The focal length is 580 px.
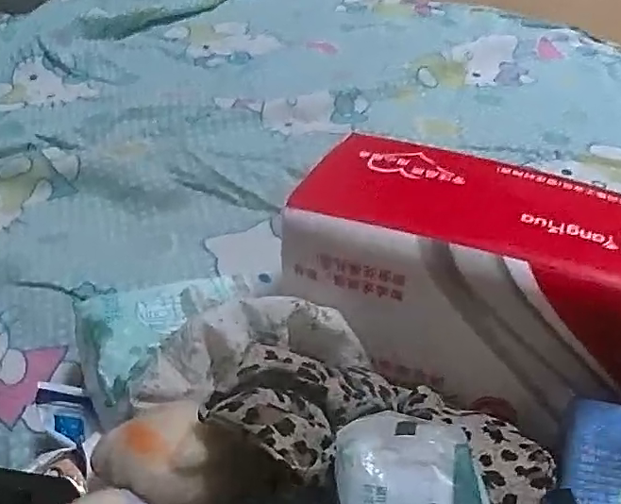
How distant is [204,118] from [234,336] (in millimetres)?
244

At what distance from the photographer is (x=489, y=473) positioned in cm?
14.4

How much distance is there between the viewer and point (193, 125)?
0.387 meters

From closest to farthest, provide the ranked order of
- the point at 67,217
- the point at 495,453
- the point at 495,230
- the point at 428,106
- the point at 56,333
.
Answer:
the point at 495,453
the point at 495,230
the point at 56,333
the point at 67,217
the point at 428,106

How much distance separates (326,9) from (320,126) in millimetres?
246

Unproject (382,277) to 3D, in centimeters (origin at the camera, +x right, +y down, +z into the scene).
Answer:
(2.2, 0.8, 17.9)

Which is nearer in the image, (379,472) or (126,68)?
(379,472)

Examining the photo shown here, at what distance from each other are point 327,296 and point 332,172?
0.043 metres

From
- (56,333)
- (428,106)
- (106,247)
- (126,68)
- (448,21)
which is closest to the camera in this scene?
(56,333)

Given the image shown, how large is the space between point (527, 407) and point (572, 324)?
0.037 meters

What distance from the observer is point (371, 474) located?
97 millimetres

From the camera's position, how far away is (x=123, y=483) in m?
0.151

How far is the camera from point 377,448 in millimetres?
99

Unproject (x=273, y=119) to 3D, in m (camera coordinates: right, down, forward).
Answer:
(-0.027, -0.089, 0.389)

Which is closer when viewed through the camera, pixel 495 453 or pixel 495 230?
pixel 495 453

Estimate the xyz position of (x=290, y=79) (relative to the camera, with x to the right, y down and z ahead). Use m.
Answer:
(-0.020, -0.136, 0.451)

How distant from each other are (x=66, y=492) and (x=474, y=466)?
0.135 meters

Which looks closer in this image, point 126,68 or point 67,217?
point 67,217

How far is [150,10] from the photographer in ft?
1.755

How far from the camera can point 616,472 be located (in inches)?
5.26

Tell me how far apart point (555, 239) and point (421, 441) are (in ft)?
0.316

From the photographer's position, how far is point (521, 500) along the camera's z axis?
0.136 meters

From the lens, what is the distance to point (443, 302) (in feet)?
0.569
